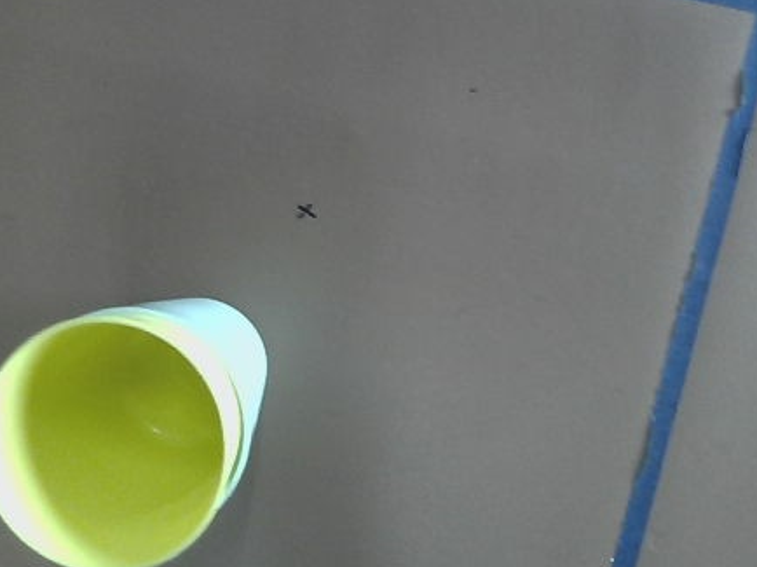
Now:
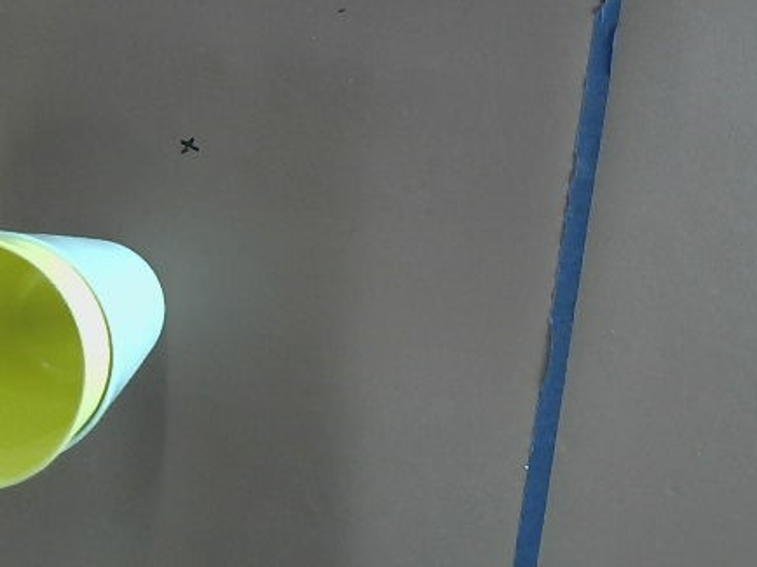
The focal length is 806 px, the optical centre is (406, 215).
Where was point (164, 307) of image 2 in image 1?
[267, 369]
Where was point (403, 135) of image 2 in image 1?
[523, 220]
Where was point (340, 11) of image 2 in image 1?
[472, 90]
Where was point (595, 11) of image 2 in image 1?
[729, 113]
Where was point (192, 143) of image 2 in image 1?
[310, 210]
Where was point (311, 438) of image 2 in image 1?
[400, 512]
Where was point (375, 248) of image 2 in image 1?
[484, 330]
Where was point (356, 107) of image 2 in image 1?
[479, 188]
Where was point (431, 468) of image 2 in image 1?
[518, 552]
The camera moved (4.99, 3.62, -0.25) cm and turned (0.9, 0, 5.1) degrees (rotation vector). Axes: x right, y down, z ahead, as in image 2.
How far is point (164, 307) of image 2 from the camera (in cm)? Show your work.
Match in image 1: (267, 369)
Lens distortion: small
Without the rotation = (267, 369) rotated by (-0.9, 0, -5.1) degrees = (281, 394)
Shift in x = 281 - 164 = 117 px
Pixels from centre = 281 - 406 = -125 px
Depth = (focal length * move right - pixels from centre * move ahead) / shift = (806 * 4.99 - (-125) * (-0.25)) / 117 = (4021.94 - 31.25) / 117 = 3990.69 / 117 = 34.1 cm
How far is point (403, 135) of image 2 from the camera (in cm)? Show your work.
Match in image 1: (523, 220)
Lens distortion: small
Without the rotation = (523, 220) rotated by (-0.9, 0, -5.1) degrees = (524, 222)
Shift in x = 524 - 403 = 121 px
Pixels from centre = 524 - 406 = 118 px
Depth = (focal length * move right - pixels from centre * move ahead) / shift = (806 * 4.99 - 118 * (-0.25)) / 121 = (4021.94 - (-29.5)) / 121 = 4051.44 / 121 = 33.5 cm
